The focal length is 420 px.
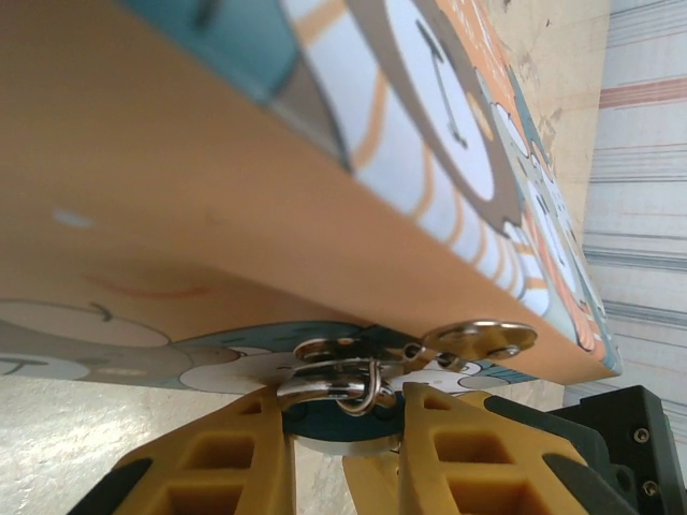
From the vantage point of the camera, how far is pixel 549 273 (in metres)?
0.07

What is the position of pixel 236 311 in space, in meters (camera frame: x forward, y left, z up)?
(0.059, 0.014, -0.008)

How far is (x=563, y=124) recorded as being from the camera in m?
0.44

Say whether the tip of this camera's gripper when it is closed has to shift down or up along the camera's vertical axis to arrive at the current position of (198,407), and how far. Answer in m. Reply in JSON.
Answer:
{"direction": "down", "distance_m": 0.021}

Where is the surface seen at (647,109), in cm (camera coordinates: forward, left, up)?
(56.7, -41.9, 20.1)

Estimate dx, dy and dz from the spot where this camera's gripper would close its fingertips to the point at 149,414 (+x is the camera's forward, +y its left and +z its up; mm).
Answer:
(48, 66, -19)

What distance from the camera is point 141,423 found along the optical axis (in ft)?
0.46

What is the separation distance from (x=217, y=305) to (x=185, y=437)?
0.03 meters

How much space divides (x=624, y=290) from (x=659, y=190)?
140mm

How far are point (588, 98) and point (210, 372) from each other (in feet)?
1.87

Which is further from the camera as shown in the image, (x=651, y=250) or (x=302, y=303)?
(x=651, y=250)

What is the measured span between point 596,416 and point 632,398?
13 millimetres

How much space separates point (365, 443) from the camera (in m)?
0.08

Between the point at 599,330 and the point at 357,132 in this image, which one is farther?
the point at 599,330

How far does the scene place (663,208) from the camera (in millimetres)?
552

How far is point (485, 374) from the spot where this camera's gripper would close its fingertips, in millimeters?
41

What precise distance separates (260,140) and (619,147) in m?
0.70

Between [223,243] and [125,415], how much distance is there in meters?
0.12

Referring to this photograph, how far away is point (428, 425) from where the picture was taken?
0.07 m

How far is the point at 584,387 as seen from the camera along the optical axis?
598 millimetres

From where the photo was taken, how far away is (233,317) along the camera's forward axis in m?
0.06

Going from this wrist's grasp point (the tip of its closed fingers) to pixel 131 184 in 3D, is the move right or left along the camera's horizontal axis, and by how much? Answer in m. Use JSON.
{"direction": "left", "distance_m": 0.019}

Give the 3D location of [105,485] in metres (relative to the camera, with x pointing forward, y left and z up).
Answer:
(0.060, 0.034, -0.033)

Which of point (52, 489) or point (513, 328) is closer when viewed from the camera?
point (513, 328)

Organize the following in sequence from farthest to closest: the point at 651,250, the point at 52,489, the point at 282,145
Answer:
the point at 651,250 > the point at 52,489 > the point at 282,145

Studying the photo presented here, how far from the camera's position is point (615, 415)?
5.54 inches

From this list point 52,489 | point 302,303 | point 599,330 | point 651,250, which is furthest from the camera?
point 651,250
